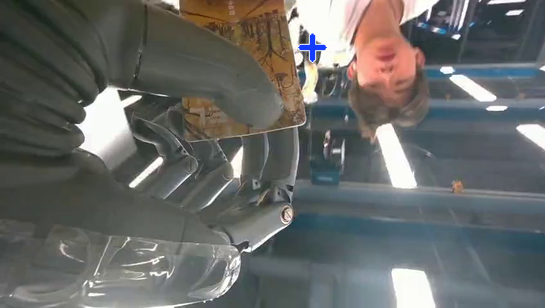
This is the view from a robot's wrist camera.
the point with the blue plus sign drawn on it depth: 1.98 m.
